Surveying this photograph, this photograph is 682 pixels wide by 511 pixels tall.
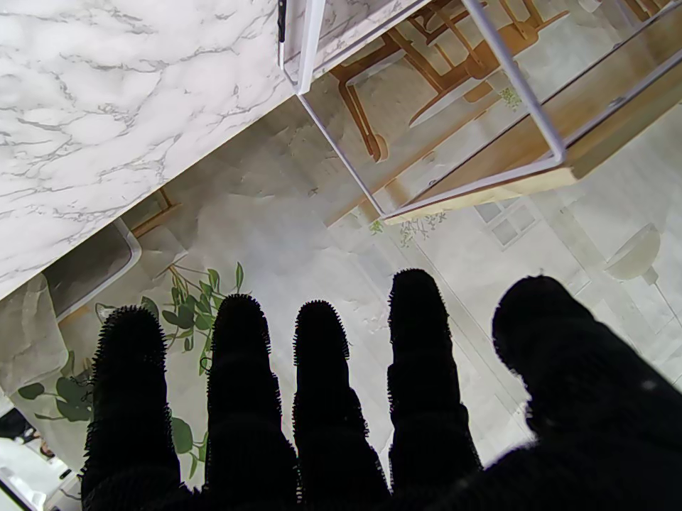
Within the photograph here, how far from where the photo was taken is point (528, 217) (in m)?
0.702

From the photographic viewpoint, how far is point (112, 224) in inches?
24.92

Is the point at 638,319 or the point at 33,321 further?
the point at 638,319

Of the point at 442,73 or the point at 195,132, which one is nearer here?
the point at 195,132

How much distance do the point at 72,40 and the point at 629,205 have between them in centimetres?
87.9

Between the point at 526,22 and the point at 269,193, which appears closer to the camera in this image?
the point at 269,193

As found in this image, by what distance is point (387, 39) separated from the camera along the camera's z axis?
2.283ft

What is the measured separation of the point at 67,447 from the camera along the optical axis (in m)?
0.602

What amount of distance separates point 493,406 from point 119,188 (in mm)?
653

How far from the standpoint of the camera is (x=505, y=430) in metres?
0.673

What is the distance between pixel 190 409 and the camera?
625 mm

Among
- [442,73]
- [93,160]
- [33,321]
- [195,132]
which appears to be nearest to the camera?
[93,160]

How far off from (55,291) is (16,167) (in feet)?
1.537

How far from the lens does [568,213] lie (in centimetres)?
71.5

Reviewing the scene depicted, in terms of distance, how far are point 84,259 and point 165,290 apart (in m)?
0.141

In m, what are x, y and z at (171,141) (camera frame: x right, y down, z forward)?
(-0.159, -0.107, 0.364)

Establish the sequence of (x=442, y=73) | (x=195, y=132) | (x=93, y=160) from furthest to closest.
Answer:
(x=442, y=73)
(x=195, y=132)
(x=93, y=160)

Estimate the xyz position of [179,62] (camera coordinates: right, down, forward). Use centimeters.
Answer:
(-10.8, -12.9, 26.0)

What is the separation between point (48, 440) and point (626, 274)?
3.389 feet

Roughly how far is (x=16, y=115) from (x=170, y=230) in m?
0.452

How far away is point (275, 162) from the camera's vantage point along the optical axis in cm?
66.3

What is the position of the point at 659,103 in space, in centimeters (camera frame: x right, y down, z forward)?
(12.1, -5.8, 14.7)

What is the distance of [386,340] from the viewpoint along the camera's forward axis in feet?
2.162
